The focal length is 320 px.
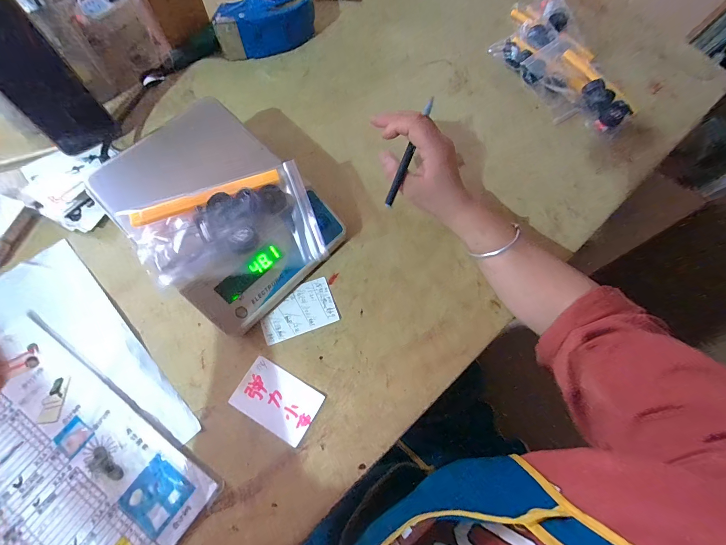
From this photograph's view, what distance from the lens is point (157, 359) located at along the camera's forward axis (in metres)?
0.365

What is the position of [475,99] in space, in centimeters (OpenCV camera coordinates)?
(18.3, -28.0, 52.1)

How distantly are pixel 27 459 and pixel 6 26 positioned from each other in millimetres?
451

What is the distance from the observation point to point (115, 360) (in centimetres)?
35.9

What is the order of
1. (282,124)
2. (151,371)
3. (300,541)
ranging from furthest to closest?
(282,124) > (151,371) > (300,541)

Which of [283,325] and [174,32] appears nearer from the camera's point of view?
[283,325]

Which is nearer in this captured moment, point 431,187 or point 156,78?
point 431,187

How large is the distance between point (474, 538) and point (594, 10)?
35.73 inches

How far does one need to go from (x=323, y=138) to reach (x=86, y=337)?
39.8 centimetres

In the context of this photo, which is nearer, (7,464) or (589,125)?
(7,464)

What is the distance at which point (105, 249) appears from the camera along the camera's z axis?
40.0 centimetres

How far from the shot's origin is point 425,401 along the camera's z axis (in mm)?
367

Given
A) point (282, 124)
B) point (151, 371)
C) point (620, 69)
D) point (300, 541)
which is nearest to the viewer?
point (300, 541)

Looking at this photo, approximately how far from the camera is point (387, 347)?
0.386 m

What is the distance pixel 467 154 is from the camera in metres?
0.487

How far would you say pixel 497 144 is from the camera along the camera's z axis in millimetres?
490

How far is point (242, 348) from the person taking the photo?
0.373 metres

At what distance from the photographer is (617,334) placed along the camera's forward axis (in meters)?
0.299

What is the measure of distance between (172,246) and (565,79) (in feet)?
2.088

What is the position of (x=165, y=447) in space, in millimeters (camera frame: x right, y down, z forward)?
(-206, 182, 335)

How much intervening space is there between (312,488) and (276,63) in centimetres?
59.8

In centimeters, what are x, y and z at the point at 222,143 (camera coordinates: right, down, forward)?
(-17.1, -15.7, 39.1)

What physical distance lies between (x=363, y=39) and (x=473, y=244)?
0.416 metres
